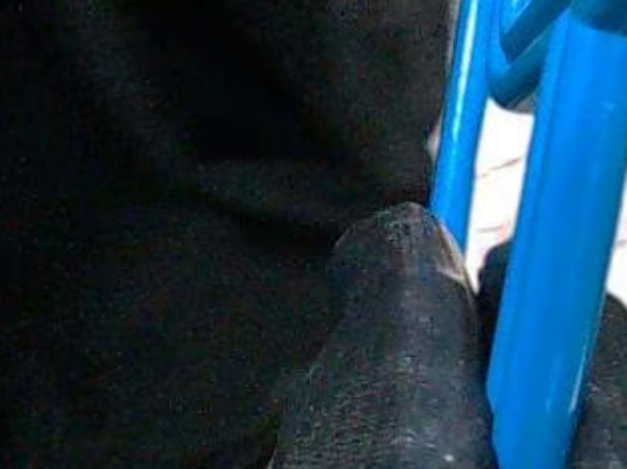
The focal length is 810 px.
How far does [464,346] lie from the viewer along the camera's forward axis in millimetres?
65

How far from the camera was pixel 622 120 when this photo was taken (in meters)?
0.056

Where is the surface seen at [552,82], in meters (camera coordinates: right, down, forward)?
(0.017, -0.011, 0.058)

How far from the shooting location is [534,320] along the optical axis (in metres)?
0.058

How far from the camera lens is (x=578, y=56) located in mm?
58

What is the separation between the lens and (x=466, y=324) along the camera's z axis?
6.8 centimetres

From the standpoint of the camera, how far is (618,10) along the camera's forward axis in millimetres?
58

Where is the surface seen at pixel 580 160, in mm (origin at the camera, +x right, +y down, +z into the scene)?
(19, -5, 56)

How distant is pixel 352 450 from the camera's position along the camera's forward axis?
0.058 m

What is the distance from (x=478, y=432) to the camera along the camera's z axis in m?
0.058

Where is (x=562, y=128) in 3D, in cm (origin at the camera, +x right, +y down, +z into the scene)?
(1.8, -0.7, 5.7)

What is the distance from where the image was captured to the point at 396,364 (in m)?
0.062
